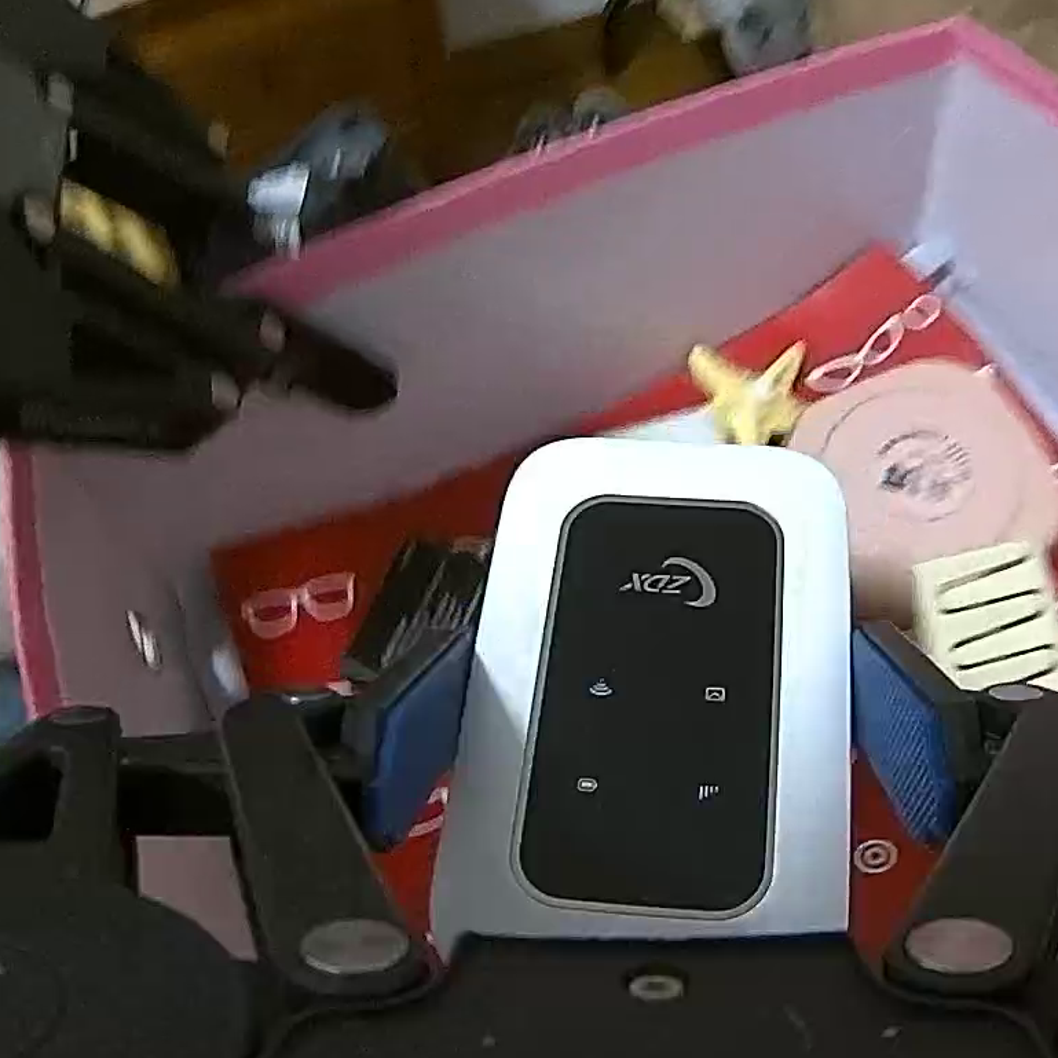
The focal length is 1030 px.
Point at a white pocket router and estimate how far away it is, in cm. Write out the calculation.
Location: (658, 711)
Edge pixels: (470, 693), (849, 699)
Span in the image = √((849 − 470)² + (699 − 693)²) = 379 px
Real span ≈ 5.0 cm
Distance from the camera = focal length × real span / span in the image = 1030 × 5.0 / 379 = 13.6 cm
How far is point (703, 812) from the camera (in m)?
0.118
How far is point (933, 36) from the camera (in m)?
0.286
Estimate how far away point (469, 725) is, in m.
0.127
